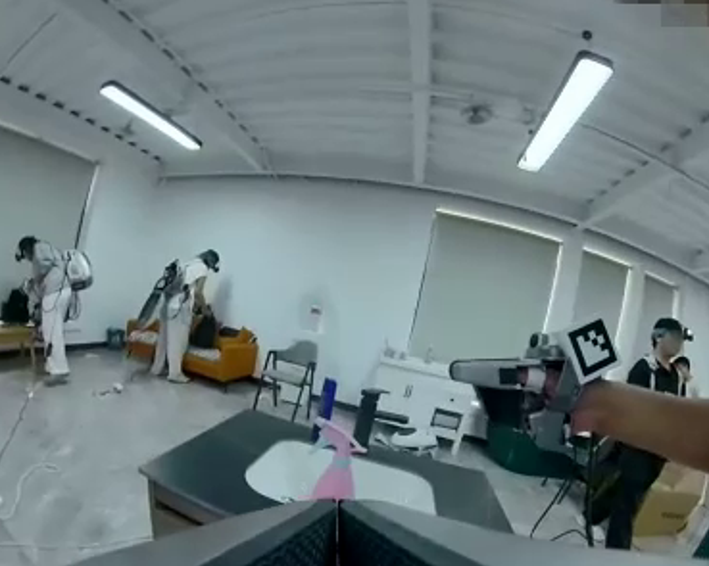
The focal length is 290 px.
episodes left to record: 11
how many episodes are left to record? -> There are 11 episodes left to record.
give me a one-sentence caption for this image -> Wide-angle view of a white-walled room where people wearing headgear work around furniture, with a dark-topped table in the foreground.
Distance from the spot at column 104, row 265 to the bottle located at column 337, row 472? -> 4.92 m.
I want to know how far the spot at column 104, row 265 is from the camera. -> 3.59 m.
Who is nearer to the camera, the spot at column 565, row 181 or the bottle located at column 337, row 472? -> The bottle located at column 337, row 472.
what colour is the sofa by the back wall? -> Orange-brown
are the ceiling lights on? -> Yes, the ceiling lights are on.
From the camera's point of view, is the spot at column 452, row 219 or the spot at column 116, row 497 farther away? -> The spot at column 452, row 219.
